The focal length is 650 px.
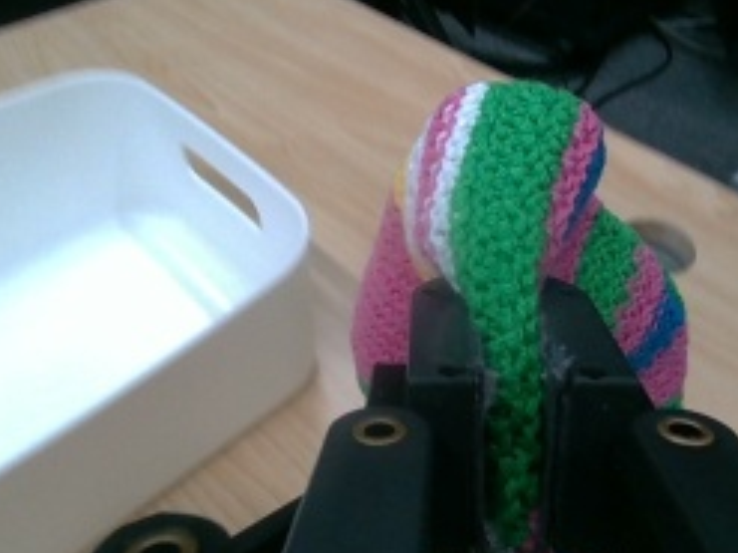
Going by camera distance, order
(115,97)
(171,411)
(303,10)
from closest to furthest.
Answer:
(171,411) → (115,97) → (303,10)

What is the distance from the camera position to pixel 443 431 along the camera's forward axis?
74 mm

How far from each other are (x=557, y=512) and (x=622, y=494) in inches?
0.40

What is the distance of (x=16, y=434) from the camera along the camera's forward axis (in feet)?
1.060

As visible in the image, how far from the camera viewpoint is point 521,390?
0.085 meters

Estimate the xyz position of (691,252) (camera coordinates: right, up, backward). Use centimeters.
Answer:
(20.0, 1.5, -38.6)

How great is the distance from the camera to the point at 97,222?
1.351 feet

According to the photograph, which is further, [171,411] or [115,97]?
[115,97]

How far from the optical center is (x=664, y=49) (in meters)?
1.795

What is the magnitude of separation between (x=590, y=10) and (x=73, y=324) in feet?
5.202

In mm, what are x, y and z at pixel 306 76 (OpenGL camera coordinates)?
(-49, 163, -543)

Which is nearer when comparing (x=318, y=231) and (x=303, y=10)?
(x=318, y=231)

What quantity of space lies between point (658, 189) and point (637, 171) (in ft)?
0.069

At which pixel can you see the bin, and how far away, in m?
(22, 333), 0.366 m

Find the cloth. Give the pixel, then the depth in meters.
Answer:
[512, 315], 0.090 meters

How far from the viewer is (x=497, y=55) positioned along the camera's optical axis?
173.4cm

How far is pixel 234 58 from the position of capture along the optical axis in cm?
56.6

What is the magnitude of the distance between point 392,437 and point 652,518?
2.7 cm

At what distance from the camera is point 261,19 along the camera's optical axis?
61.2 cm
